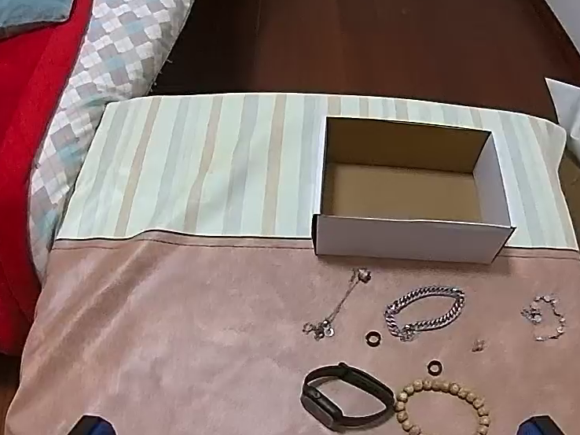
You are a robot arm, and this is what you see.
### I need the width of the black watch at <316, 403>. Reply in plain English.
Maybe 7.3 centimetres.

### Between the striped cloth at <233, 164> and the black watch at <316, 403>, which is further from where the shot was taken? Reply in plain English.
My answer is the striped cloth.

